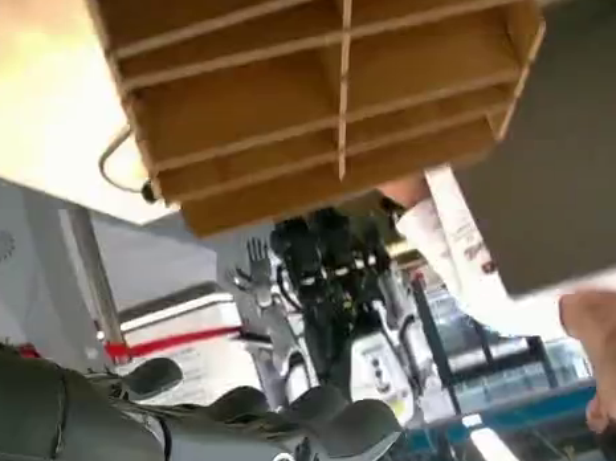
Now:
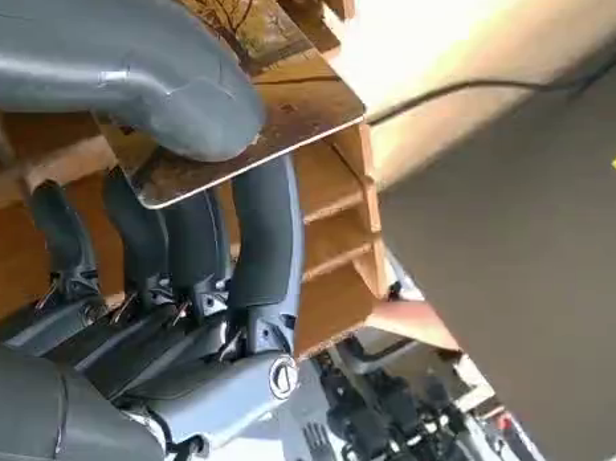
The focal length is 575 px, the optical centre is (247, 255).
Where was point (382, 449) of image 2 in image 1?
[313, 273]
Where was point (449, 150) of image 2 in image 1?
hidden
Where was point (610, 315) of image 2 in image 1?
[579, 194]
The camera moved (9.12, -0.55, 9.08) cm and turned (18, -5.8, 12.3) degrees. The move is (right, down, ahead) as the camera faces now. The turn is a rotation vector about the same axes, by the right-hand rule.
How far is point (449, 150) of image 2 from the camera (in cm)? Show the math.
In image 1: hidden, so can't triangulate
Depth by eye ~ 45.8 cm
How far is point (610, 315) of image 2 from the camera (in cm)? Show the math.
In image 1: (579, 194)
Lens distortion: small
With the camera's turn undone = (579, 194) rotated by (-18, 5.8, -12.3) degrees = (658, 296)
Parallax in x = 658 - 610 = 48 px
Pixels from centre = 658 - 247 = 411 px
Depth = (focal length * move right - pixels from centre * move ahead) / parallax = (575 * 9.12 - 411 * 9.08) / 48 = (5244 - 3731.88) / 48 = 1512.12 / 48 = 31.5 cm
